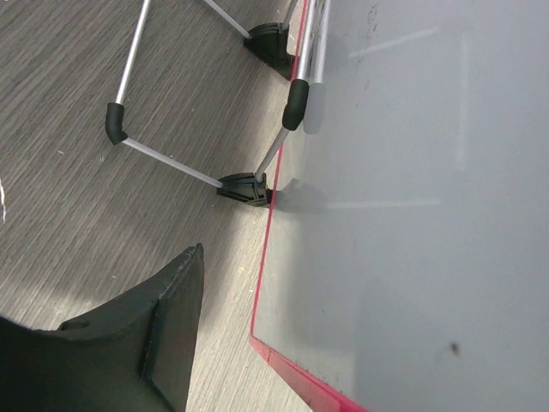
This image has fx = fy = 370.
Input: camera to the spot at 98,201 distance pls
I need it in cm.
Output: 23.3cm
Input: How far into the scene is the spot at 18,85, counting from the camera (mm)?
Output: 203mm
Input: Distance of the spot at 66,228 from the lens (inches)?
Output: 8.6in
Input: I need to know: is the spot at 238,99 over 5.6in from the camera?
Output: yes
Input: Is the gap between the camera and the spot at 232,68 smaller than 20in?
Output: yes
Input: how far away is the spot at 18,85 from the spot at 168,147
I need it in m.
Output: 0.101m
